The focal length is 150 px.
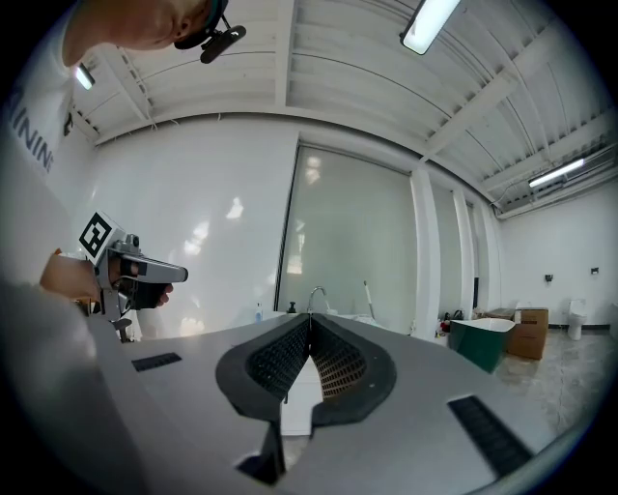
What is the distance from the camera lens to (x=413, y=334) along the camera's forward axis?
52.00 inches

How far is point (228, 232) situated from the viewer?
107.0 centimetres

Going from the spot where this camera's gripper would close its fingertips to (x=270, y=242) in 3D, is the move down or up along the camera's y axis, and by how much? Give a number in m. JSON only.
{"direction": "up", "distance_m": 0.071}

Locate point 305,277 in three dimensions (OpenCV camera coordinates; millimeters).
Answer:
(-49, 299, 1278)

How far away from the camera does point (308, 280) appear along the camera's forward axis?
127.7 cm

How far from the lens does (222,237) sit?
105.7 centimetres

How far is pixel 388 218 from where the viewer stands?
5.027ft

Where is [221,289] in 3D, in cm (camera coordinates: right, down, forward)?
(-68.2, 34.4, 98.6)

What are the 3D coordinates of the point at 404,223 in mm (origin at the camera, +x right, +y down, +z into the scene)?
(1109, -246, 1561)

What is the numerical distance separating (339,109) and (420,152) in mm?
1173

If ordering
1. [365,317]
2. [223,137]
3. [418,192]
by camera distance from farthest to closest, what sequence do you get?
[418,192], [223,137], [365,317]

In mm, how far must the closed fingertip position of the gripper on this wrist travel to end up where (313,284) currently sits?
1211

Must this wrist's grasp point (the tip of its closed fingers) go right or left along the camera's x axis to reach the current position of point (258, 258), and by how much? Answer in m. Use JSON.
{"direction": "left", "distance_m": 0.395}

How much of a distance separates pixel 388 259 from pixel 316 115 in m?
1.725

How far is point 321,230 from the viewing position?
54.19 inches

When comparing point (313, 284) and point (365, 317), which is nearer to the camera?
point (365, 317)

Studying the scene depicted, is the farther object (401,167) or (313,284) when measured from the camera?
(401,167)

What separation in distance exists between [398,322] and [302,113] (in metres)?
2.468

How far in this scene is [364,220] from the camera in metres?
1.472

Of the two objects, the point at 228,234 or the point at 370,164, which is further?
the point at 370,164

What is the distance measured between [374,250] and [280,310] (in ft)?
3.531

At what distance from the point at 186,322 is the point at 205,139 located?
5.971 ft

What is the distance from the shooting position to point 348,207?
1468 millimetres

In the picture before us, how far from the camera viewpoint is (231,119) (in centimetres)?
128.4

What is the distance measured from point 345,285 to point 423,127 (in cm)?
214.2

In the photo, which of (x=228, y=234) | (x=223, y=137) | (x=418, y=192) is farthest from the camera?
(x=418, y=192)

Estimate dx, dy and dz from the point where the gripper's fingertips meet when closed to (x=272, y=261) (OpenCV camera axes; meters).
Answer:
(-0.284, 0.077, 0.977)
